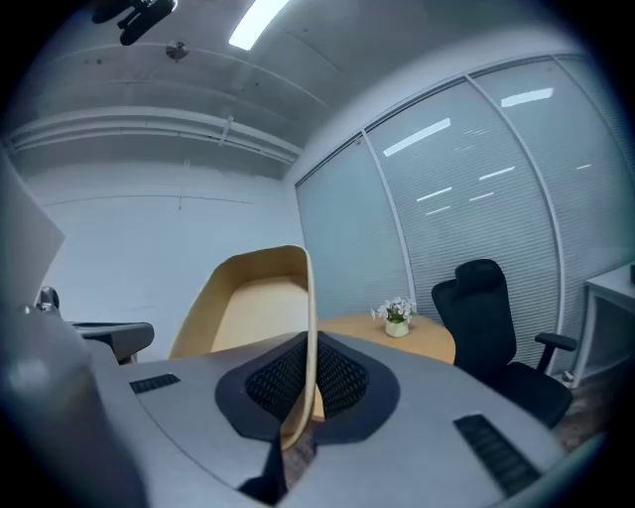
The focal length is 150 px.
quick check: pixel (258, 122) or pixel (290, 293) closer to cam?
Pixel (290, 293) is nearer the lens.
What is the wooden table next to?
A black office chair
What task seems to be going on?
The gripper seems to be handling a tan, open tray-like object.
Distance of pixel (221, 140) from the lens? Answer in inches.
45.4 inches or so.
Estimate the distance that separates pixel (400, 307) and the container at (253, 308). Answer in inches.
Roughly 28.8 inches.
How far away does the container at (253, 308) sit from the point where this was shot? Answer in inches.
About 5.7 inches from the camera.
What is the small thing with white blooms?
It is a potted plant with white flowers.
